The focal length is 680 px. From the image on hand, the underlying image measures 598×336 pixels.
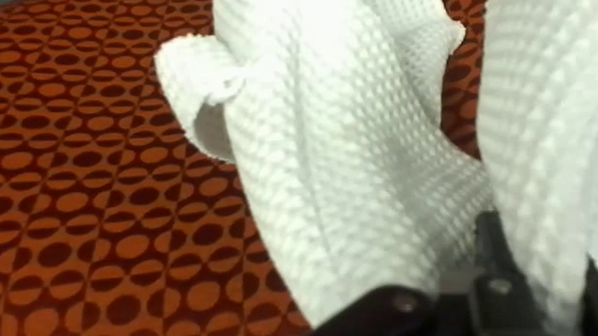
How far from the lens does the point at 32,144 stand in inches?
13.52

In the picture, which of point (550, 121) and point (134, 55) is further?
point (134, 55)

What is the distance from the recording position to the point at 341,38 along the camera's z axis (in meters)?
0.185

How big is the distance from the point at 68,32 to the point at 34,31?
0.71 inches

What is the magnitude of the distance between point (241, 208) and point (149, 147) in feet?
0.233

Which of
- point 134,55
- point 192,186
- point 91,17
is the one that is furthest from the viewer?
point 91,17

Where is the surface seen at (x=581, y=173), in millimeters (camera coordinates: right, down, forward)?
(61, 1, 140)

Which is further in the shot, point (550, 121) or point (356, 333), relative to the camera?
point (550, 121)

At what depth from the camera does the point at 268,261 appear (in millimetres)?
268

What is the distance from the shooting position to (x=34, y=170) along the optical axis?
0.327 m

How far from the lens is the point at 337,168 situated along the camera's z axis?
0.567ft

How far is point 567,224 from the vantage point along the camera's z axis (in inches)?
5.37

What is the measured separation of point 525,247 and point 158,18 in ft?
1.131

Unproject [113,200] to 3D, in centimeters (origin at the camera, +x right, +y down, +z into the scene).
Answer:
(-8.0, 1.4, 31.1)

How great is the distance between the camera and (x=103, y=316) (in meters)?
0.267

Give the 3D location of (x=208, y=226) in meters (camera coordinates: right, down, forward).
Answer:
(-0.037, 0.025, 0.290)

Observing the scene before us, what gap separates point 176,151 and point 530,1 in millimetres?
206

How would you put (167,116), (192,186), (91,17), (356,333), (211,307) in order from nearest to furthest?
(356,333), (211,307), (192,186), (167,116), (91,17)

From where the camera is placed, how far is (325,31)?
7.29 inches

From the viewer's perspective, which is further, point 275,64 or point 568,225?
point 275,64

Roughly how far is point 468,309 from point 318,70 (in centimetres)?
8.5

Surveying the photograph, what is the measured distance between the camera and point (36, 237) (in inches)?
11.66

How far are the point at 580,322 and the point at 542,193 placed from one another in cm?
2.8
